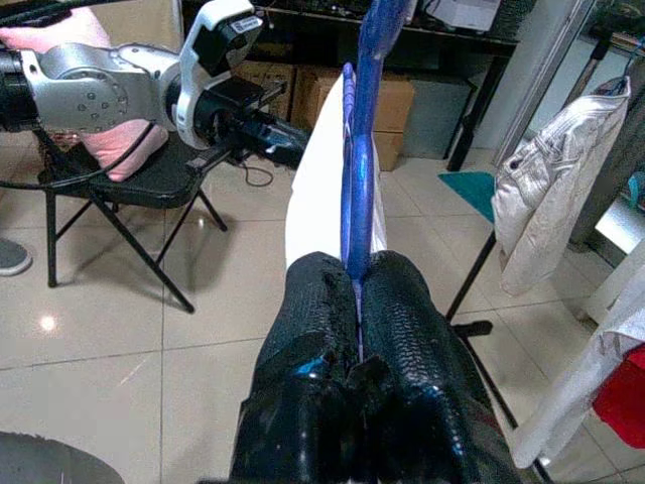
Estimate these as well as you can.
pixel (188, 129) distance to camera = 31 cm
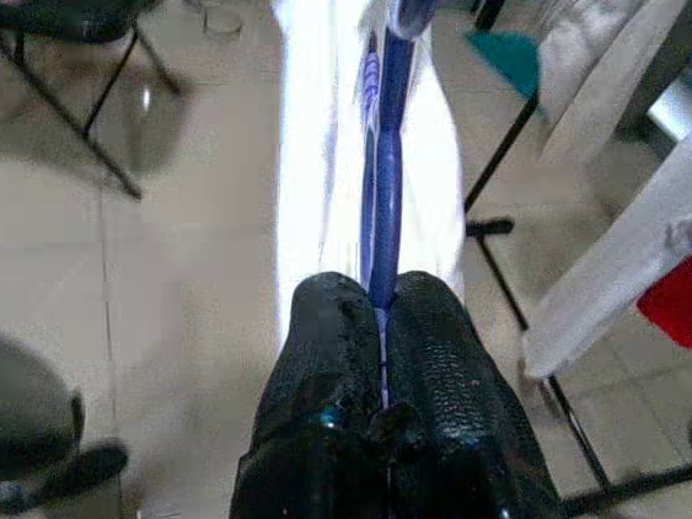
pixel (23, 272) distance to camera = 94 cm
